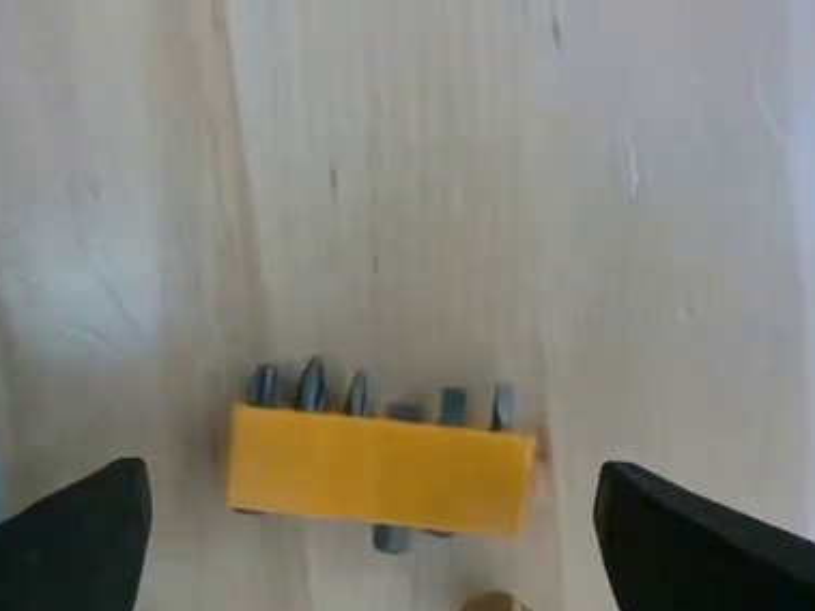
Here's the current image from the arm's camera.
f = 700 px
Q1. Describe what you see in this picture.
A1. A yellow-orange holder with several metal screwdriver bits in it lies on a pale wooden surface. Two dark gripper fingers reach in from the lower left and lower right corners. Part of a small brown object shows at the bottom edge.

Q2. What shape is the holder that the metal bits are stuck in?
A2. It is a long, narrow rectangular block.

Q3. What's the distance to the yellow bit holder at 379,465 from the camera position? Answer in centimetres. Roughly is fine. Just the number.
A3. 11

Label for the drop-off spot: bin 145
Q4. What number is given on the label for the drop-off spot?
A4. The label gives the number 145.

